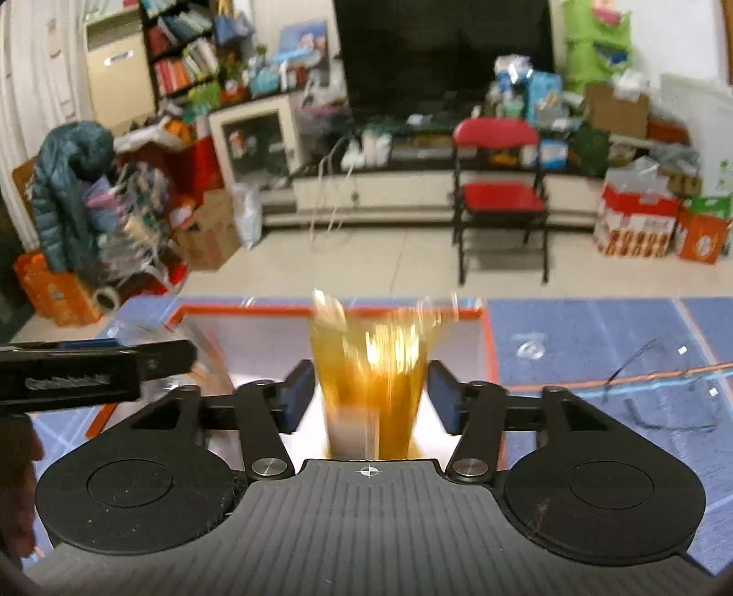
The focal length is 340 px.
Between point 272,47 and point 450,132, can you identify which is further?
point 272,47

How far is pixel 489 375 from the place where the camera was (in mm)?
215

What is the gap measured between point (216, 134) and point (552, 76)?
1598 millimetres

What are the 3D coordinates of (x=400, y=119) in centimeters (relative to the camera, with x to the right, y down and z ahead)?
(11.2, -74.3, 137.5)

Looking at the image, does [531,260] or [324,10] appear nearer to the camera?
[531,260]

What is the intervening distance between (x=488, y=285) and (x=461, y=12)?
3.972 ft

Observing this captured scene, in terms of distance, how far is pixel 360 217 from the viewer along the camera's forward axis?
145.4 cm

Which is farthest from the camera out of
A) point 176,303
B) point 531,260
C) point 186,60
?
point 186,60

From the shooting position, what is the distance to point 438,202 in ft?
4.455

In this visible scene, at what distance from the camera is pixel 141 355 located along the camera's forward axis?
12.4cm

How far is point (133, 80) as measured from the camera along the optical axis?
1.456 metres

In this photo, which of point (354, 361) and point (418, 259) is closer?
point (354, 361)

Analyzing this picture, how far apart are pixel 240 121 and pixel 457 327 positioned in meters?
1.671

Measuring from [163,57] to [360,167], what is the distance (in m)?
1.600

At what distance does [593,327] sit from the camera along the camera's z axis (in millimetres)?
347

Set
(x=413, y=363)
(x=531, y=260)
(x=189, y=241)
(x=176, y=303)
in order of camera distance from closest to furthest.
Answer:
(x=413, y=363)
(x=176, y=303)
(x=531, y=260)
(x=189, y=241)

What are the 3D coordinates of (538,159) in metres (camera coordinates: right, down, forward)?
(0.564, -0.444, 1.027)

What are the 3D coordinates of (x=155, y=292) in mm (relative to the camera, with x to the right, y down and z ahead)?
(-971, 20, 1295)

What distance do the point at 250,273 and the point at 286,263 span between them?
0.521ft

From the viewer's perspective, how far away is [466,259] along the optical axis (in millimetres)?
1241

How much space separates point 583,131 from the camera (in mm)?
1041

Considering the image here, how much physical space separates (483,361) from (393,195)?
1227 mm

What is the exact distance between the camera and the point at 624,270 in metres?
1.054
